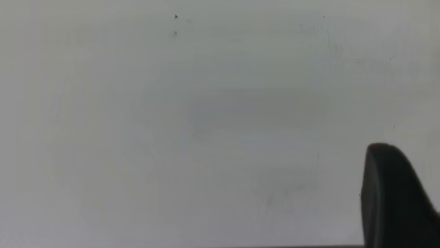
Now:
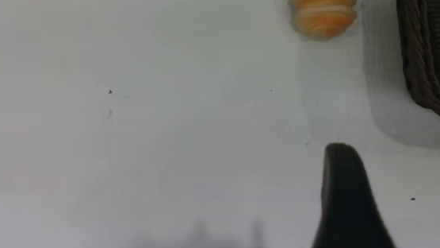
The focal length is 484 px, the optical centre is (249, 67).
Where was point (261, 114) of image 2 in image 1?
[315, 37]
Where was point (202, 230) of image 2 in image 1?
[259, 134]
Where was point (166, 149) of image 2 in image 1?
[226, 64]
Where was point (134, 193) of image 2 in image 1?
[196, 100]
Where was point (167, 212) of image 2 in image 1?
[226, 117]
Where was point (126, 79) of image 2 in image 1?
[191, 6]
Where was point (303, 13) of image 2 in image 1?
out of view
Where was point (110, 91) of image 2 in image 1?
[177, 16]
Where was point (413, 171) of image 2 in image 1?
out of view
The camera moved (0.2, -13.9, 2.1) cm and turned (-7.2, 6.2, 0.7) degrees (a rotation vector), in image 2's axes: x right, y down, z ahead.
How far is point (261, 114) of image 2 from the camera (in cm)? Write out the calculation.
In image 1: (315, 37)
Lens distortion: small
With the camera's turn undone = (315, 37) rotated by (7.2, -6.2, -0.7) degrees = (262, -25)
Shift in y = -25 - 114 = -139 px
Pixels from centre = -25 - 67 = -92 px
Depth = (focal length * move down - pixels from centre * move ahead) / shift = (484 * (-13.9) - (-92) * 2.1) / (-139) = (-6727.6 - (-193.2)) / (-139) = -6534.4 / (-139) = 47.0 cm
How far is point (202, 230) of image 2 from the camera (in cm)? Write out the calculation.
In image 1: (259, 134)
Lens distortion: small
With the camera's turn undone = (259, 134) rotated by (7.2, -6.2, -0.7) degrees = (207, 73)
Shift in y = 73 - 230 = -157 px
Pixels from centre = 73 - 67 = 6 px
Depth = (focal length * move down - pixels from centre * move ahead) / shift = (484 * (-13.9) - 6 * 2.1) / (-157) = (-6727.6 - 12.6) / (-157) = -6740.2 / (-157) = 42.9 cm
